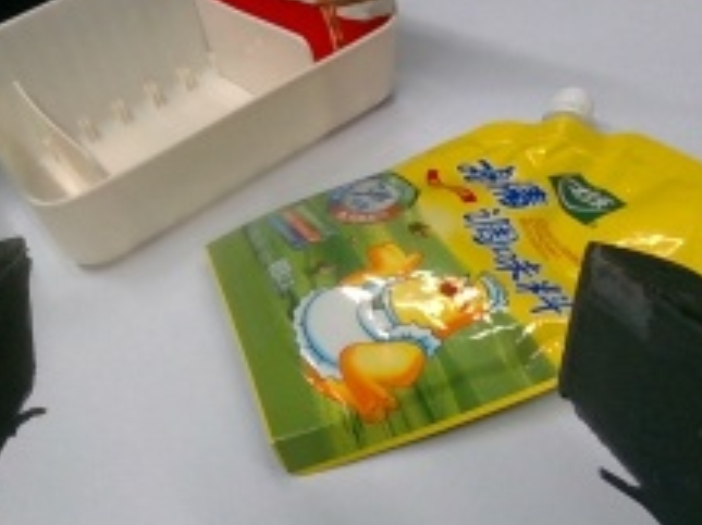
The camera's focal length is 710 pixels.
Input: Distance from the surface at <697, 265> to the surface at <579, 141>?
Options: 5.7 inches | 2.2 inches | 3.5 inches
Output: 3.5 inches
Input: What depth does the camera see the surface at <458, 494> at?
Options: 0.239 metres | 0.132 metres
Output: 0.239 metres
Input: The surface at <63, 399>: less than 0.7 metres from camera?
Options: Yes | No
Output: Yes
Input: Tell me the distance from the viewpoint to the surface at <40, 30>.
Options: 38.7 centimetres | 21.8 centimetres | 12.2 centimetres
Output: 38.7 centimetres
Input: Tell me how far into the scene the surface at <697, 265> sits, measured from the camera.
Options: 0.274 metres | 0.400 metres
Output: 0.274 metres
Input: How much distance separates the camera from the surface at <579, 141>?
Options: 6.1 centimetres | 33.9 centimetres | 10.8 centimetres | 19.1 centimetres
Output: 33.9 centimetres
